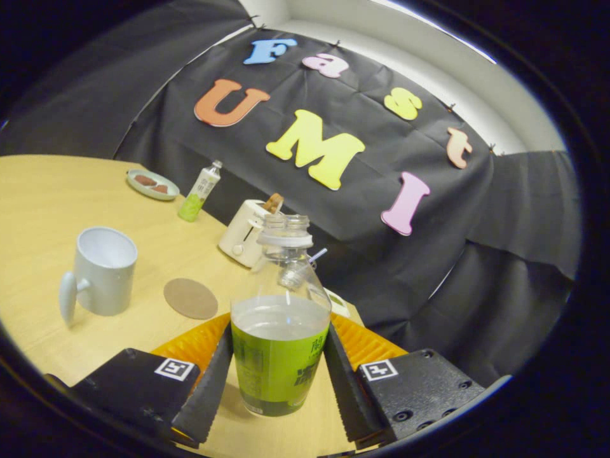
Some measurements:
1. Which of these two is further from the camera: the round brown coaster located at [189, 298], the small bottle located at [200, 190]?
small bottle
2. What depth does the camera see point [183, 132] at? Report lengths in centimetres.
70.1
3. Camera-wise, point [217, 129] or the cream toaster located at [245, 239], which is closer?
cream toaster located at [245, 239]
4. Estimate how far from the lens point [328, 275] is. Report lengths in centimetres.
84.6
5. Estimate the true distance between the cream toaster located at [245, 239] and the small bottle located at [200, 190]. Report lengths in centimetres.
22.6
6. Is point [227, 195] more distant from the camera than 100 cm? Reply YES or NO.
NO
